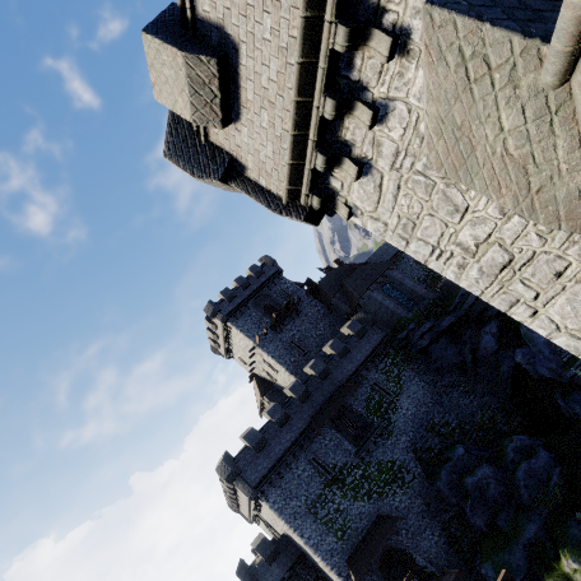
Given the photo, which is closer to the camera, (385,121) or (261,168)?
(385,121)

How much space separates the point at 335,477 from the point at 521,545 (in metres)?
13.0

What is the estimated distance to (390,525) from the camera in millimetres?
31977

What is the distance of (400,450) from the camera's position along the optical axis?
36.0 metres

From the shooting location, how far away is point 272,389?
164ft

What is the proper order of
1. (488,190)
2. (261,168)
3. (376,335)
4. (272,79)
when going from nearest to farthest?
(488,190)
(272,79)
(261,168)
(376,335)

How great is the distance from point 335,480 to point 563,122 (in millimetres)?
35349

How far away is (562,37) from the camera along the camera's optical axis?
244 cm

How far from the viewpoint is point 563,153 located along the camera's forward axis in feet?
10.6

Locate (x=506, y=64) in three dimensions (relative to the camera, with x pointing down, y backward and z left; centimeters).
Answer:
(-161, -311, -152)

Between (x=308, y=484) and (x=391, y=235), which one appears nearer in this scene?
(x=391, y=235)

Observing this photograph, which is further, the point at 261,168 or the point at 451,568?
the point at 451,568

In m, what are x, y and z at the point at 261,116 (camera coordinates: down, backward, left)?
(-3.15, -7.46, 0.55)

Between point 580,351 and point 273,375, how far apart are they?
43.8 m

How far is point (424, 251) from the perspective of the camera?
7463mm

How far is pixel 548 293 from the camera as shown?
21.1 ft

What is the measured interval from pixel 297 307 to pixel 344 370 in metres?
12.6

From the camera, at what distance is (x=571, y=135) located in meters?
3.13

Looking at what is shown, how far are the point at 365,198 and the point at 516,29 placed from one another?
15.1ft

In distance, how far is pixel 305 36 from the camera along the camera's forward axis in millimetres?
5915

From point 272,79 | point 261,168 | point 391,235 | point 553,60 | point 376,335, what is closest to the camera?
point 553,60

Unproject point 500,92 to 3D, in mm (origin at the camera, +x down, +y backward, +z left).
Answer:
(-1472, -3243, -1543)

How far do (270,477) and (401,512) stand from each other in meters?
10.7
